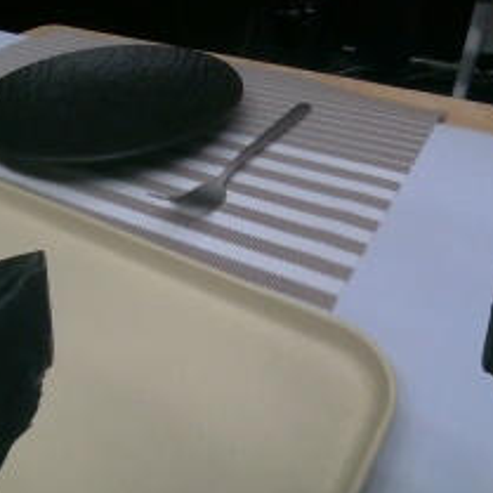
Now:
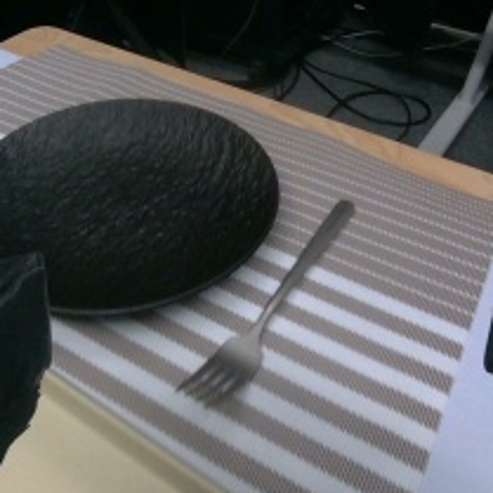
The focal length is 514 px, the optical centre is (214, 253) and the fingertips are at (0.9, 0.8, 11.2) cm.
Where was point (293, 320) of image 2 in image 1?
[255, 175]
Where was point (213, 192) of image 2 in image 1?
[188, 98]
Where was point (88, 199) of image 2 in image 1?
[82, 110]
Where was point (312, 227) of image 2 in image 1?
[272, 120]
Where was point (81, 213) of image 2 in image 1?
[75, 118]
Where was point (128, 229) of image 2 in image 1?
[115, 126]
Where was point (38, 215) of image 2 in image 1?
[40, 120]
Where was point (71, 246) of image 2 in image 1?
[67, 136]
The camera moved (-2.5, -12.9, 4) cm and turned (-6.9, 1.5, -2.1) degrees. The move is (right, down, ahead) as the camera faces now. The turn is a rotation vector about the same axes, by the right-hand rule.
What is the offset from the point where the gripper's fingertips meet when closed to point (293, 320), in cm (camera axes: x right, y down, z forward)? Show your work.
Match in image 1: (255, 175)
Lens distortion: small
Corrected for the turn = (255, 175) rotated by (6.9, -1.5, 2.1) degrees = (246, 112)
Parallax in y = 112 - 320 = -208 px
Pixels from centre = 112 - 253 = -141 px
Depth = (focal length * move down - pixels from centre * move ahead) / parallax = (514 * (-12.9) - (-141) * 4) / (-208) = (-6630.6 - (-564)) / (-208) = -6066.6 / (-208) = 29.2 cm
Right of the camera = (x - centre x) * depth / focal length = (293 - 214) * 29.2 / 514 = 4.5 cm
Down from the camera = (y - centre y) * depth / focal length = (320 - 253) * 29.2 / 514 = 3.8 cm
From the fingertips = (right, down, depth) - fingertips = (4.5, 3.8, 29.2) - (0.9, 0.8, 11.2) = (3.6, 3.0, 18.0) cm
Would closing now pinch that exact spot? no
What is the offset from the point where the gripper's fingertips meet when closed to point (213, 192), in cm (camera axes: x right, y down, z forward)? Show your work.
Match in image 1: (188, 98)
Lens distortion: small
Corrected for the turn = (188, 98) rotated by (6.9, -1.5, 2.1) degrees = (180, 26)
Parallax in y = 26 - 192 = -166 px
Pixels from centre = 26 - 253 = -227 px
Depth = (focal length * move down - pixels from centre * move ahead) / parallax = (514 * (-12.9) - (-227) * 4) / (-166) = (-6630.6 - (-908)) / (-166) = -5722.6 / (-166) = 34.5 cm
Right of the camera = (x - centre x) * depth / focal length = (213 - 214) * 34.5 / 514 = -0.1 cm
Down from the camera = (y - centre y) * depth / focal length = (192 - 253) * 34.5 / 514 = -4.1 cm
From the fingertips = (right, down, depth) - fingertips = (-0.1, -4.1, 34.5) - (0.9, 0.8, 11.2) = (-1.0, -4.9, 23.3) cm
Would closing now pinch that exact spot? no
